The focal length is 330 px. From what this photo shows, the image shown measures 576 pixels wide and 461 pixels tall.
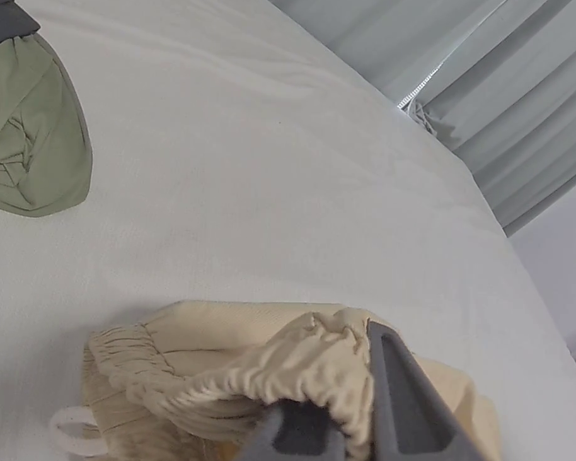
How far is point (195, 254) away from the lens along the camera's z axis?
0.270m

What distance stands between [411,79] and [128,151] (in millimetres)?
1198

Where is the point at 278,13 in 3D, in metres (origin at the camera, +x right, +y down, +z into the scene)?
(-0.053, -0.659, 0.874)

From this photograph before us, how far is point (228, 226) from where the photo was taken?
308 mm

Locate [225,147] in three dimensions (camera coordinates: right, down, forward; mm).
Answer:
(-72, -92, 365)

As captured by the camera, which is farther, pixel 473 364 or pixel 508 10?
pixel 508 10

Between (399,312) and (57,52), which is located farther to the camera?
(399,312)

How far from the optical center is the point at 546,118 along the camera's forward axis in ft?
4.186

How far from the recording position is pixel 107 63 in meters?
0.301

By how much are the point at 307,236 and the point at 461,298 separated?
1.121 feet

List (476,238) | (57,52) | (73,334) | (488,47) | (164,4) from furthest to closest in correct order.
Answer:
(488,47)
(476,238)
(164,4)
(57,52)
(73,334)

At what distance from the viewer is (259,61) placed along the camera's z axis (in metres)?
0.555

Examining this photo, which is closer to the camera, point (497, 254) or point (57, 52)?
point (57, 52)

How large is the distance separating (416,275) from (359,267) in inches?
5.13

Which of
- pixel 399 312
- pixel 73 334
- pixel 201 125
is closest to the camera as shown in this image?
pixel 73 334

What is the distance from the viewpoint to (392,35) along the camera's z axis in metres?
1.006

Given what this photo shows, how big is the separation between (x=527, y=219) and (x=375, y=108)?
1.588 meters

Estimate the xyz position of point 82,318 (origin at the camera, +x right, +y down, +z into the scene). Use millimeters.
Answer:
(-125, 57, 190)

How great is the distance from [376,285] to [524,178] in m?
1.703

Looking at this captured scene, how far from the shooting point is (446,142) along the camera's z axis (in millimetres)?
1384

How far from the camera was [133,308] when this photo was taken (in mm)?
216

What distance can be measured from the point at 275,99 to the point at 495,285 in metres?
0.659

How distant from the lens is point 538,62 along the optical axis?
1.001m
